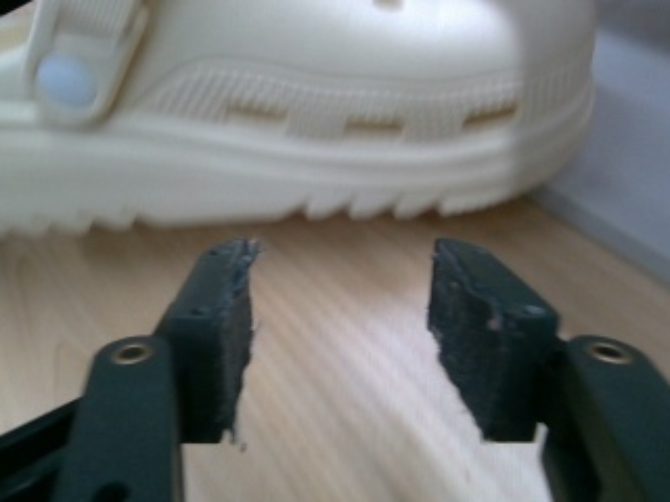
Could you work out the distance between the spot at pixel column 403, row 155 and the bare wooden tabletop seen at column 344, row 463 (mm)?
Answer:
109 millimeters
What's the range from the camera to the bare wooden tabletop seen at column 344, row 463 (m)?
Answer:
0.151 meters
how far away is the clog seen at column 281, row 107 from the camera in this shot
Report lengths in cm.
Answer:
15.8 centimeters
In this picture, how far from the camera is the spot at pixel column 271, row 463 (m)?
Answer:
0.154 meters
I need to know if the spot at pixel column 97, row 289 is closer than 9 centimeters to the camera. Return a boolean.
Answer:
False
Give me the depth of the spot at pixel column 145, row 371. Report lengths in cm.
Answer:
6.5 centimeters
